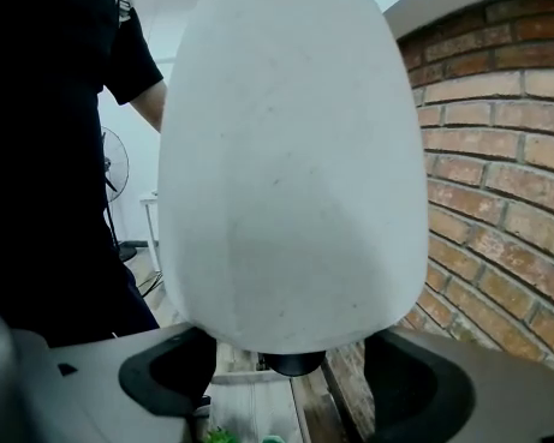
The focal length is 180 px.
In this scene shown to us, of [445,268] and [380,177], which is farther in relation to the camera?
[445,268]

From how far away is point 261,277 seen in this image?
67mm

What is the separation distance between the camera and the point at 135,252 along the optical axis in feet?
6.502

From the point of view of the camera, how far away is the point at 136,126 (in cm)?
171.7

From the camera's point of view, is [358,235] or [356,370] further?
[356,370]

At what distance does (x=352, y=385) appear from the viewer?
554mm

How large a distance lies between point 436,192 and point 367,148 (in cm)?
41.7

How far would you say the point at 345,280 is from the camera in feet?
0.223

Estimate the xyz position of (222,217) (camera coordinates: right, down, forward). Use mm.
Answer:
(-20, -1, 66)

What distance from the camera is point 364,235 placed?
0.065 m

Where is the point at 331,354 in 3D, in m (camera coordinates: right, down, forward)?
(0.271, 0.685, 0.772)

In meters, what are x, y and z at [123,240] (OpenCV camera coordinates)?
(-2.057, 0.221, 2.050)

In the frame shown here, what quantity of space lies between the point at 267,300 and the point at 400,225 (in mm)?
64

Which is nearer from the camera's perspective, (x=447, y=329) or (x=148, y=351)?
(x=148, y=351)

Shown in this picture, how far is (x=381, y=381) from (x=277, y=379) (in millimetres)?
664

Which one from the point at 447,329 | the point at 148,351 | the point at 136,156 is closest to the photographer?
the point at 148,351

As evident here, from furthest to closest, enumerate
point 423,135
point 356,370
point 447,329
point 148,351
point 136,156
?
point 136,156 > point 356,370 > point 423,135 > point 447,329 > point 148,351

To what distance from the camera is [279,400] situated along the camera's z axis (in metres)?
0.450

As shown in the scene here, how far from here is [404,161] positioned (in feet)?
0.211

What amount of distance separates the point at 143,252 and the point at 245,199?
8.592 feet

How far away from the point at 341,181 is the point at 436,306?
1.486 ft

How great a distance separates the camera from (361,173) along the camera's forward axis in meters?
0.062

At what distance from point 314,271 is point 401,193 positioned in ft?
0.159
